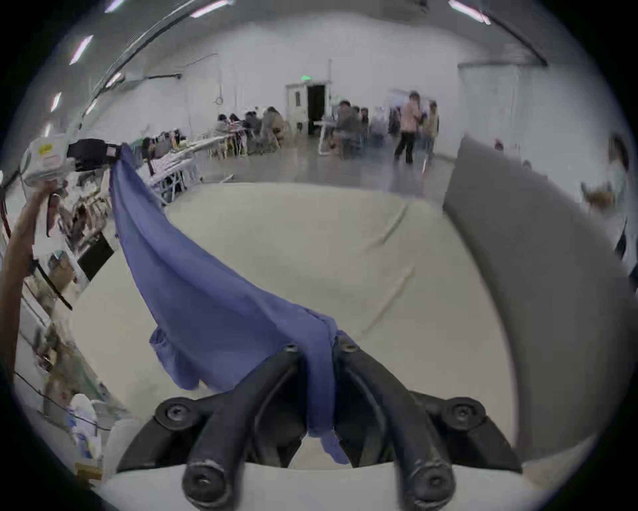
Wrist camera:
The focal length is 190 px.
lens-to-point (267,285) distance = 0.60 meters
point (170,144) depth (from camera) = 1.85 meters
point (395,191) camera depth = 2.64 meters
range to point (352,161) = 3.74 meters
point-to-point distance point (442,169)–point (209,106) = 8.60 meters
